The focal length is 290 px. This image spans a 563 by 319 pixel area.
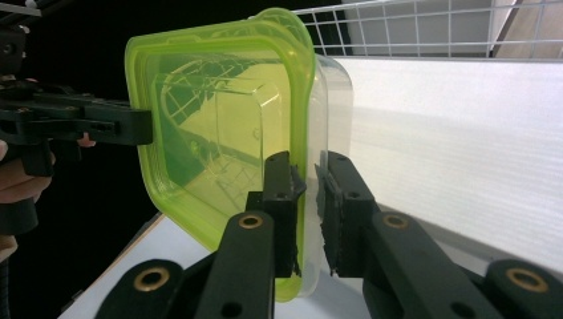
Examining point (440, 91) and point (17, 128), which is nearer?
point (17, 128)

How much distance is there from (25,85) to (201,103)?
0.123 metres

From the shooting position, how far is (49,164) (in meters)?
0.179

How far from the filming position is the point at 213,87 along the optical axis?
175 millimetres

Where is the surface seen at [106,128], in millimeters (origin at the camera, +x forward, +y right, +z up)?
(179, -108, 20)

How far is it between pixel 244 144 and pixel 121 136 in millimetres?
82

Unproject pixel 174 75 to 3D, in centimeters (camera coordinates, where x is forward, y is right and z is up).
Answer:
(19.0, -7.0, 5.6)

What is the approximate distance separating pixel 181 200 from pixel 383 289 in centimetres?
16.9

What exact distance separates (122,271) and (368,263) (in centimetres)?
53.4

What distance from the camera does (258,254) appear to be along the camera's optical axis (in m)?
0.057

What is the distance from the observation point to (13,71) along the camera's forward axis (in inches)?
7.60

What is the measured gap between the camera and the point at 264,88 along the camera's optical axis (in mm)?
153

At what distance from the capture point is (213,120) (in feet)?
0.600

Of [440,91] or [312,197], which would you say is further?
[440,91]

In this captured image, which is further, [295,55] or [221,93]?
[221,93]

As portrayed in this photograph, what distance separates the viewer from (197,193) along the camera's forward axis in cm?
20.6

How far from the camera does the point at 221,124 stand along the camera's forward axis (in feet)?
0.592

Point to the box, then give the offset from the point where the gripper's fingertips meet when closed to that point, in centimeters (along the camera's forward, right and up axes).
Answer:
(226, 140), offset (6.9, -4.3, 2.1)
